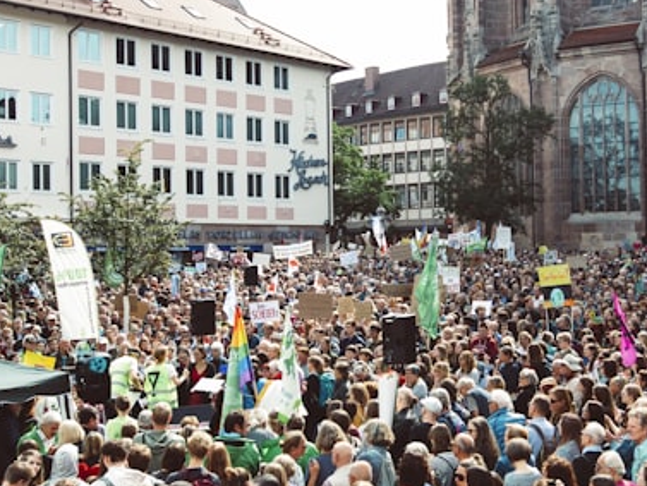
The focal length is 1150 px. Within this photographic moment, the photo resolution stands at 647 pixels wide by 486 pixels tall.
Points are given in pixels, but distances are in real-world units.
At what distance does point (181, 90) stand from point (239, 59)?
3.73 meters

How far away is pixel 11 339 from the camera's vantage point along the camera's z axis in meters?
19.6

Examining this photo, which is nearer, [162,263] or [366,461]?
[366,461]

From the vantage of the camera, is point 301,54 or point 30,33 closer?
point 30,33

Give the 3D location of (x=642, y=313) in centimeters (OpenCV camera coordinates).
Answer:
(614, 135, 2161)

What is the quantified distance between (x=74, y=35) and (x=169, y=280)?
13.4 metres

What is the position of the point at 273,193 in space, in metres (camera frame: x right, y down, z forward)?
(-2.18, -2.25, 52.12)

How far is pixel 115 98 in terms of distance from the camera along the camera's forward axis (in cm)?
4604

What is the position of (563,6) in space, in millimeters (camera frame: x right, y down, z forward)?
(10552, -10390, 49565)

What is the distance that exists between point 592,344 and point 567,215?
34.1 m

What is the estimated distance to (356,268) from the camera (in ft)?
129

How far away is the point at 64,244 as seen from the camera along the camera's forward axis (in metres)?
13.5

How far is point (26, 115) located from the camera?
4317 centimetres

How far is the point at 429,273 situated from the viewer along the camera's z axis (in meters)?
17.1

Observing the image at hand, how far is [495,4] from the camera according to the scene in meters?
54.6

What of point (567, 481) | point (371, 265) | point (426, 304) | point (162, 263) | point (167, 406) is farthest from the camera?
point (371, 265)

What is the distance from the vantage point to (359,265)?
132ft

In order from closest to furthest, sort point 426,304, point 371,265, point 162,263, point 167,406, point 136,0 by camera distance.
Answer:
point 167,406
point 426,304
point 162,263
point 371,265
point 136,0

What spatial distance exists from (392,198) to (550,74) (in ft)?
104

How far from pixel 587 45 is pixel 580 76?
4.41 feet

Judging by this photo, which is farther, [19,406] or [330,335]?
[330,335]

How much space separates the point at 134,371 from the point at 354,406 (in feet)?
11.8

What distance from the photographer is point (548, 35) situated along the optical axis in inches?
1922
